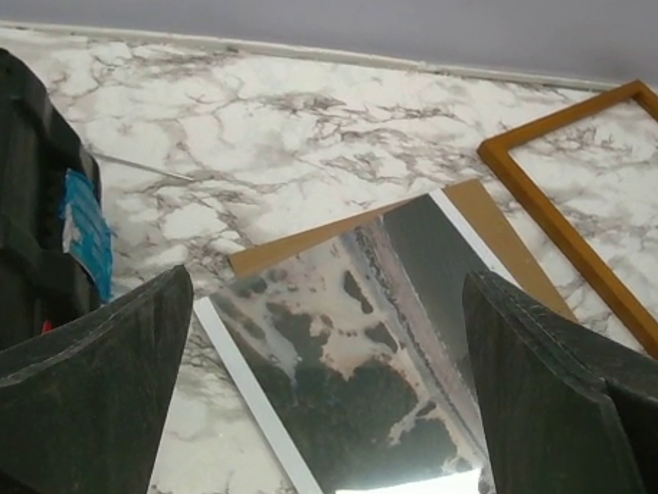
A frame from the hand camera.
Which of these is closer to the viewer: the point at (611, 133) or the point at (77, 68)? The point at (77, 68).
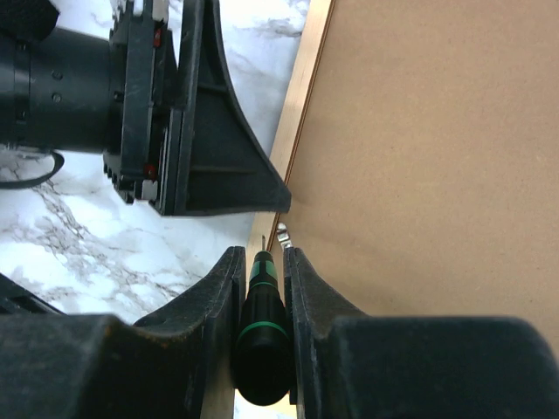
Which of these is closer to the viewer: the point at (313, 209) or the point at (264, 204)? The point at (264, 204).
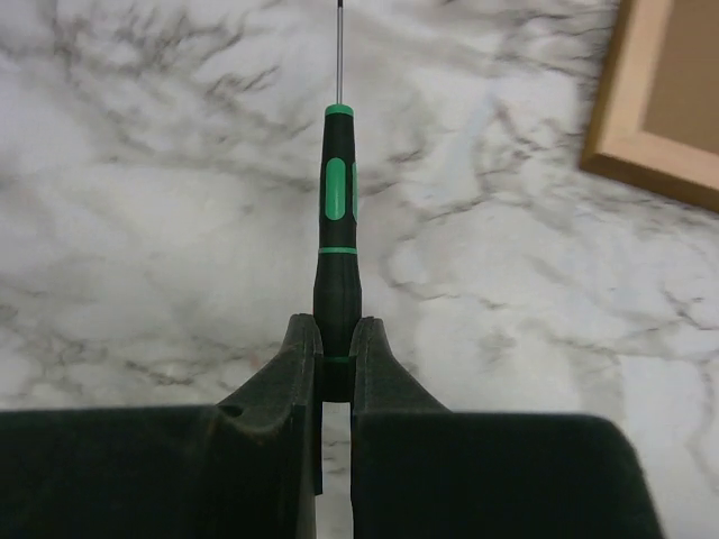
Which of these is closer to the viewer: the point at (604, 238) or the point at (292, 366)? The point at (292, 366).
